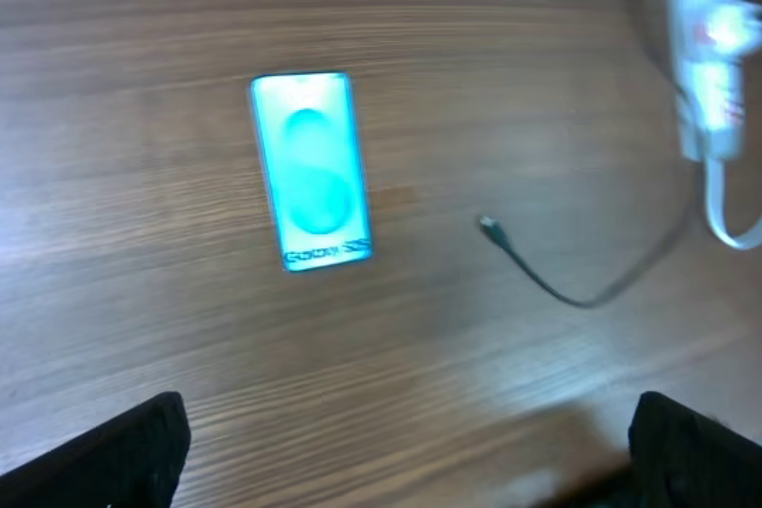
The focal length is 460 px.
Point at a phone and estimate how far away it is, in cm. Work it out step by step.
Position in the image: (309, 153)
Edge pixels: (298, 73), (326, 264)
Apparent span = √((326 - 298)² + (264 - 73)²) = 193 px
Actual span ≈ 14.5 cm
Distance from the camera = focal length × actual span / apparent span = 460 × 14.5 / 193 = 34.6 cm
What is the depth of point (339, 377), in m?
0.38
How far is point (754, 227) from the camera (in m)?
0.57
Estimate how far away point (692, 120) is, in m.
0.49
